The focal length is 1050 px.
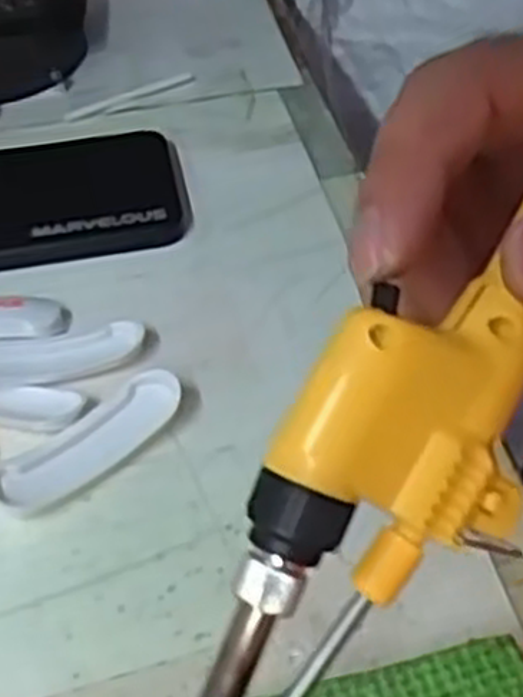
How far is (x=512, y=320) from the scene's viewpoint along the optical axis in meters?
0.201

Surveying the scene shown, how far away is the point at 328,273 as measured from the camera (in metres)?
0.424

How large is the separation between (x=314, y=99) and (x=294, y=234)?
0.340ft

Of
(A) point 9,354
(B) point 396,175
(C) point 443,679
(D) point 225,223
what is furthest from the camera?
(D) point 225,223

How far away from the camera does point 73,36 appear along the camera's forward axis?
533mm

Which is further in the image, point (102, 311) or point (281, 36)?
point (281, 36)

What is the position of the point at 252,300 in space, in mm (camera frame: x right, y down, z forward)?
(-3, -19, 413)

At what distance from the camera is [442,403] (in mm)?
194

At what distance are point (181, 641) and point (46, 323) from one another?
0.458 ft

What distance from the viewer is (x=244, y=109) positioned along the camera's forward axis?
50.9cm

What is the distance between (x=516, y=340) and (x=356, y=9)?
0.540 m

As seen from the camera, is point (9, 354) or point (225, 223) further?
point (225, 223)

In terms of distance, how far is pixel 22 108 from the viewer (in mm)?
519

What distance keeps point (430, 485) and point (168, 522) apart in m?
0.162

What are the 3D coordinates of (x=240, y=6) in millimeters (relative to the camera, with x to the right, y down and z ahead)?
(-12, -194, 592)

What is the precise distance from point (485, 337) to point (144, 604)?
0.163 metres

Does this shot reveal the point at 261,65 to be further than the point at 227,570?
Yes

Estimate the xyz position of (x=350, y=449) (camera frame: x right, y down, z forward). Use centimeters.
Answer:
(1.6, 1.8, 18.8)

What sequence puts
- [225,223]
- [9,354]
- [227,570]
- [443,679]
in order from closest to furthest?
[443,679], [227,570], [9,354], [225,223]

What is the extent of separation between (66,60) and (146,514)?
280mm

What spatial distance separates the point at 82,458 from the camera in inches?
13.95

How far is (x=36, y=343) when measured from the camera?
15.32 inches

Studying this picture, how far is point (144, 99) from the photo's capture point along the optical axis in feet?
1.684
